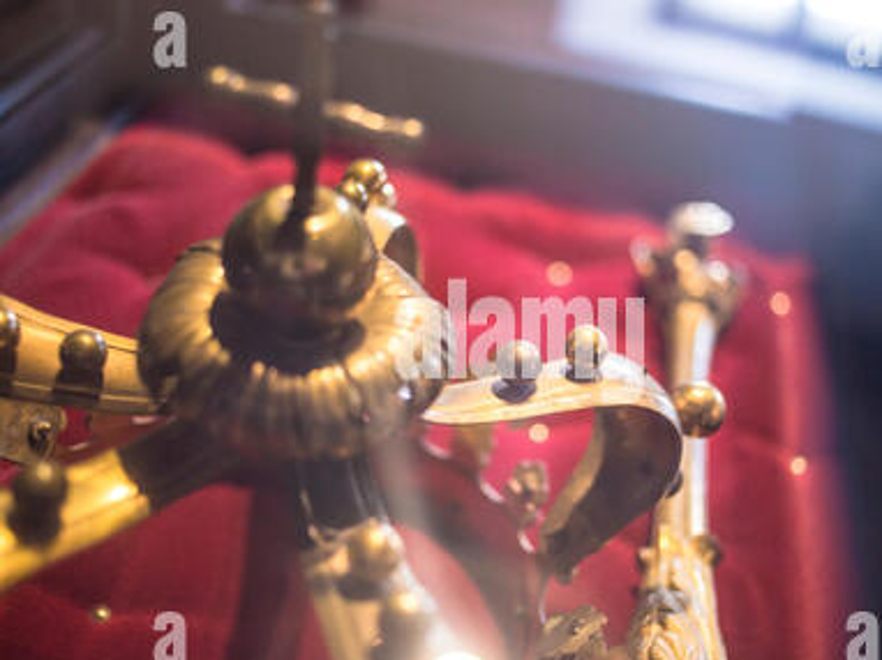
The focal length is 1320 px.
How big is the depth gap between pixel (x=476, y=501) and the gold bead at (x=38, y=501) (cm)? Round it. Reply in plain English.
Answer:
12 cm.
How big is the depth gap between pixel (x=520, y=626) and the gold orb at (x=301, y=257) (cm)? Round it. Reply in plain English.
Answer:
8 cm.
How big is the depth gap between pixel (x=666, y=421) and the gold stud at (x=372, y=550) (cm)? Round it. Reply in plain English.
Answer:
5 cm.
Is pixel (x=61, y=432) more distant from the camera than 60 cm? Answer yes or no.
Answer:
no
